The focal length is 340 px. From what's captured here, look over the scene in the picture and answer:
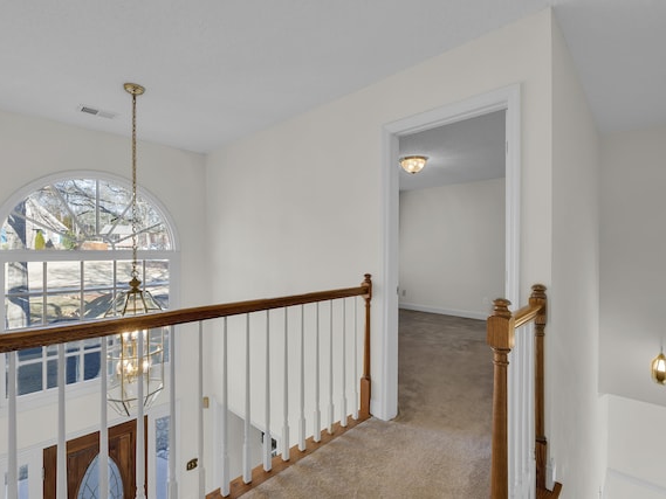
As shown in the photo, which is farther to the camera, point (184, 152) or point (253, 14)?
point (184, 152)

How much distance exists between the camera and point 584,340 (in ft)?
8.89

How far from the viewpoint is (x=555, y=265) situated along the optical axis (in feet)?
5.87

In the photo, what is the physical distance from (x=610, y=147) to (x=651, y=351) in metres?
2.18

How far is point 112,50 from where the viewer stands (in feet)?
6.97

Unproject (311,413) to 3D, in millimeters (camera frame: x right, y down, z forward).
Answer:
(-181, 1399, 2938)

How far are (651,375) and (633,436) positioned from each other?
1364mm

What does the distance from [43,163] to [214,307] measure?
9.77 feet

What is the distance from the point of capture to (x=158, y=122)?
3.33 metres

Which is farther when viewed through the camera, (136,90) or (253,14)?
(136,90)

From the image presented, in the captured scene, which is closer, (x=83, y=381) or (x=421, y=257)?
(x=83, y=381)

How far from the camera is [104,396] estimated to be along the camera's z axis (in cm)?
128

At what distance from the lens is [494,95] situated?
76.1 inches

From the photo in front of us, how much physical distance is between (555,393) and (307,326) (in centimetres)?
186

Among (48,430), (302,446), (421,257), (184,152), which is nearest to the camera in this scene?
(302,446)

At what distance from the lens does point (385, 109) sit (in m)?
2.44

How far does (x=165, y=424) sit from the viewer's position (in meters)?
4.18

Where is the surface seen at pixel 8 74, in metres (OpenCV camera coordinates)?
(-2.27, -1.23, 2.39)

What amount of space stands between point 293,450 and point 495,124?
3.15 metres

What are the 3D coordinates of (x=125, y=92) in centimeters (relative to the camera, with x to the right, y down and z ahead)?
(-162, -123, 268)

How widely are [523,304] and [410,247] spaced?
4771mm

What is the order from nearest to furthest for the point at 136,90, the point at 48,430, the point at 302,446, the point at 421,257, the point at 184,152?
the point at 302,446 < the point at 136,90 < the point at 48,430 < the point at 184,152 < the point at 421,257

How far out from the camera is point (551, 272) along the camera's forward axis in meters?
1.75
